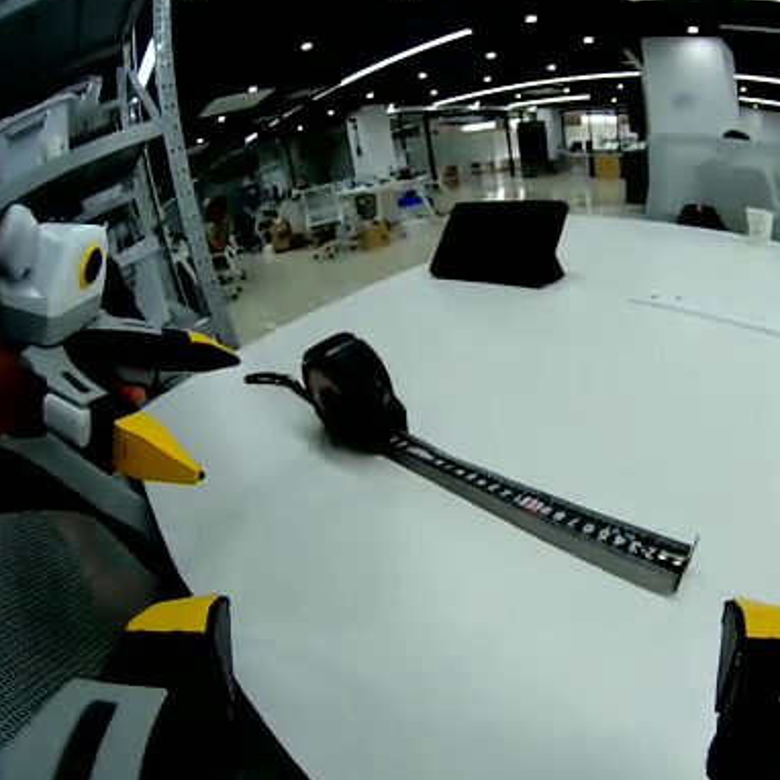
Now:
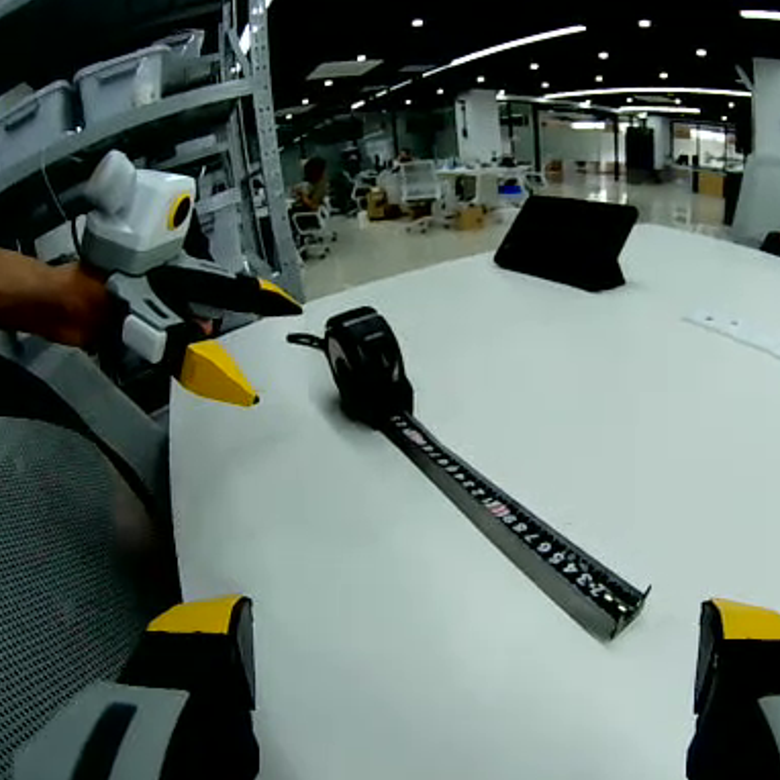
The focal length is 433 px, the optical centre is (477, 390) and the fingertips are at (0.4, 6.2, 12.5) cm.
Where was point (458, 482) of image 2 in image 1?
[481, 488]
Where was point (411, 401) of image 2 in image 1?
[405, 420]
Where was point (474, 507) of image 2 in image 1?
[506, 508]
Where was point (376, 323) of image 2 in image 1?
[359, 347]
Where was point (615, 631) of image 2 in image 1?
[677, 584]
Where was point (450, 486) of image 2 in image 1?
[474, 494]
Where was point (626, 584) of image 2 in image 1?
[673, 541]
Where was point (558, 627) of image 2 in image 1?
[615, 594]
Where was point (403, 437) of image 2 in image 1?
[409, 457]
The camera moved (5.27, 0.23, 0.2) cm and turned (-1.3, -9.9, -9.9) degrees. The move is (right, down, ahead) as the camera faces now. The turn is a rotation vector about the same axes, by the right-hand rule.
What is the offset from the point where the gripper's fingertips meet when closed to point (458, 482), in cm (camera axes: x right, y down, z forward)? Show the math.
Same point in image 1: (481, 488)
Lens distortion: small
With the camera's turn undone = (481, 488) rotated by (1.3, 9.9, 9.9) degrees = (540, 485)
Shift in x = 540 - 458 = 82 px
Pixels from centre = 540 - 477 = 63 px
Depth = (focal length * move right - pixels from centre * move ahead) / shift = (433 * 5.27 - 63 * 0.2) / 82 = (2281.91 - 12.6) / 82 = 2269.31 / 82 = 27.7 cm
Right of the camera = (x - centre x) * depth / focal length = (458 - 477) * 27.7 / 433 = -1.2 cm
Down from the camera = (y - centre y) * depth / focal length = (482 - 390) * 27.7 / 433 = 5.9 cm
Offset = (right, down, depth) - fingertips = (-1.2, 5.9, 27.7) - (0.4, 6.2, 12.5) = (-1.6, -0.3, 15.2) cm
Between the fingers? no
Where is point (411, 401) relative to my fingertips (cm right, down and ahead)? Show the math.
Same point in image 1: (405, 420)
Lens distortion: small
With the camera's turn undone = (405, 420) rotated by (1.3, 9.9, 9.9) degrees = (477, 404)
Shift in x = 477 - 411 = 66 px
Pixels from centre = 477 - 477 = 0 px
Depth = (focal length * move right - pixels from centre * move ahead) / shift = (433 * 5.27 - 0 * 0.2) / 66 = (2281.91 - 0) / 66 = 2281.91 / 66 = 34.6 cm
Right of the camera = (x - centre x) * depth / focal length = (411 - 477) * 34.6 / 433 = -5.3 cm
Down from the camera = (y - centre y) * depth / focal length = (401 - 390) * 34.6 / 433 = 0.9 cm
Offset = (right, down, depth) - fingertips = (-5.3, 0.9, 34.6) - (0.4, 6.2, 12.5) = (-5.7, -5.3, 22.1) cm
Between the fingers? no
